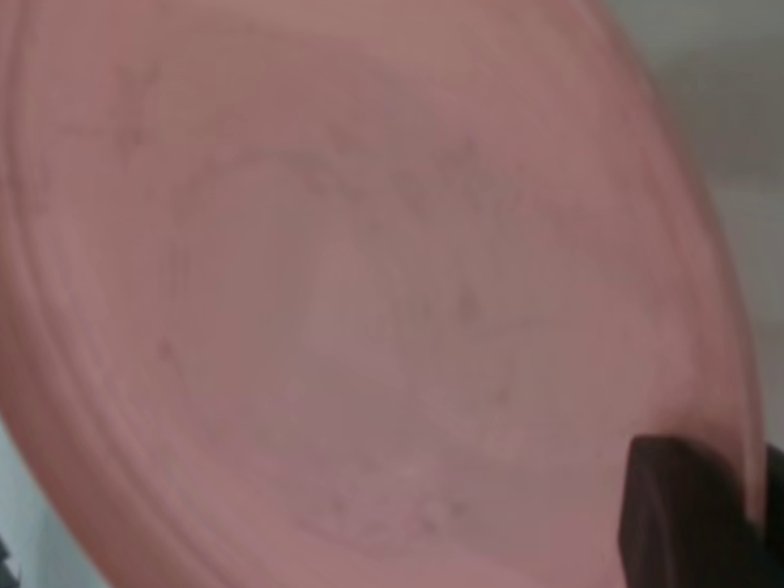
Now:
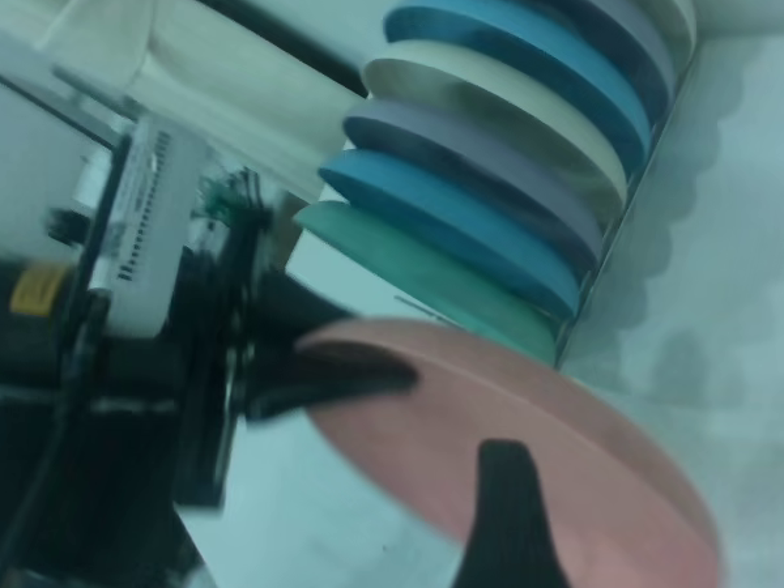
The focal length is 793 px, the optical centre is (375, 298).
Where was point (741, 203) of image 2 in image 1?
out of view
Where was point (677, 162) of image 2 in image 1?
out of view
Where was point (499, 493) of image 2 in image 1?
on the gripper
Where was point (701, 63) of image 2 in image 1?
out of view
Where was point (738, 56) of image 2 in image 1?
out of view
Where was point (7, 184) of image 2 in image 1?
out of view
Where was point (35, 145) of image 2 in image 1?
out of view
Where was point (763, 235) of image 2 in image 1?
out of view
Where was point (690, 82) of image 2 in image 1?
out of view
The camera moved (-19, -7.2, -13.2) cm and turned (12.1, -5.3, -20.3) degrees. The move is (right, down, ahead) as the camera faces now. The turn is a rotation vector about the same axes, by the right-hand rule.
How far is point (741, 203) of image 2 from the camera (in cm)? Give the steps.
Same point in image 1: out of view, so can't triangulate
Estimated depth ≈ 48.1 cm
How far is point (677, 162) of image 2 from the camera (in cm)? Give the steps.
Same point in image 1: out of view, so can't triangulate
Estimated depth ≈ 53.2 cm
